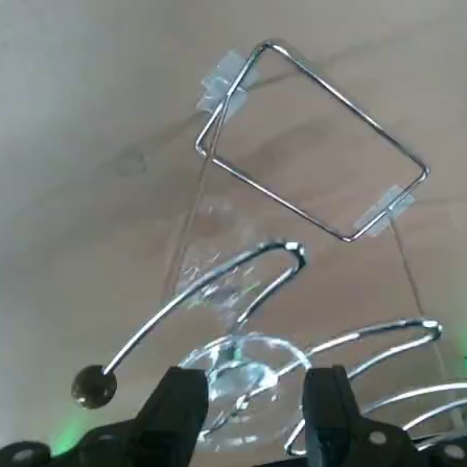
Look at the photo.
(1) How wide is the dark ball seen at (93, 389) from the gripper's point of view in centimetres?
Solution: 1.9 cm
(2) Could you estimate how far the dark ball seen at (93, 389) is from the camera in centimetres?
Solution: 18.6 cm
